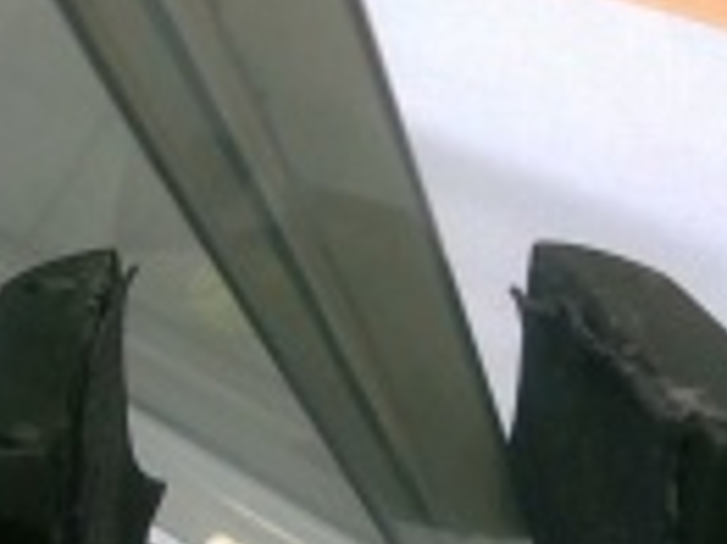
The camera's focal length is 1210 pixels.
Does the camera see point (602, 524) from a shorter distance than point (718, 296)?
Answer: Yes.
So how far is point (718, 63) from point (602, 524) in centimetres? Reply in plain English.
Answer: A straight line from point (718, 63) to point (602, 524) would be 19.3 cm long.
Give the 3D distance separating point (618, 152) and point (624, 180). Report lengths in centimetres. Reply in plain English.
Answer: The actual distance between point (618, 152) and point (624, 180) is close to 0.8 cm.
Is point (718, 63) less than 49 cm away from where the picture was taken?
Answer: Yes.
